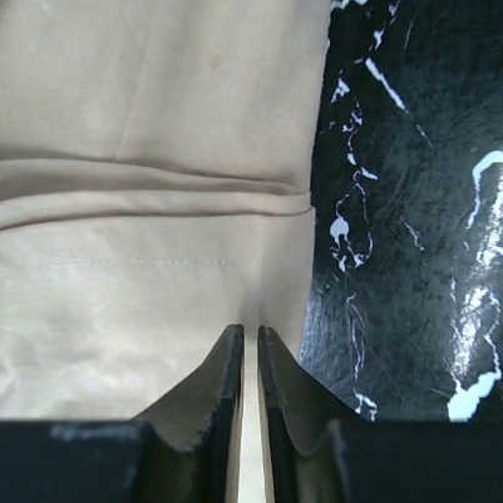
fingertip-to-cloth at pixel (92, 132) distance (cm)	7.5
